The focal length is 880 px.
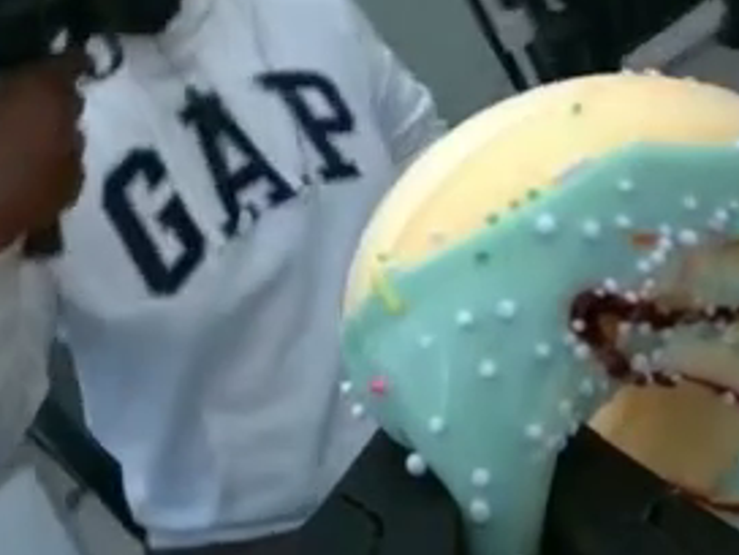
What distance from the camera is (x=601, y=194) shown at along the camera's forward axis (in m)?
0.079

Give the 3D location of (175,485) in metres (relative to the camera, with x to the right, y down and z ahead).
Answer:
(-0.145, 0.155, 0.660)

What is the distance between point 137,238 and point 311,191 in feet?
0.404

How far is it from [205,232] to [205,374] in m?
0.102

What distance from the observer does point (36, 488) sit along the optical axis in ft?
3.316

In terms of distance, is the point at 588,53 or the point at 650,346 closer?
the point at 650,346

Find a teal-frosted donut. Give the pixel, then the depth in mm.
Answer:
(628, 316), 80 mm

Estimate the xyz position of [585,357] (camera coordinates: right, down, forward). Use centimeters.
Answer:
(1.9, 0.7, 7.9)

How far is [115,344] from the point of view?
1.975 ft

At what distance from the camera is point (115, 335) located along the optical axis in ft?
1.964

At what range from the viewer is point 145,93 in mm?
576

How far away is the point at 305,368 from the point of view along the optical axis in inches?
25.22

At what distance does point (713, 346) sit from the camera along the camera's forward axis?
0.296 ft

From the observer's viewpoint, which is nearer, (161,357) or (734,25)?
(161,357)

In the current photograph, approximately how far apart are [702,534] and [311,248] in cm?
56.2

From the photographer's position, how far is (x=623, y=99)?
0.282ft

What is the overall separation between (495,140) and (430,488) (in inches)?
1.34

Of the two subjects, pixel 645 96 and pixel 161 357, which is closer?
pixel 645 96
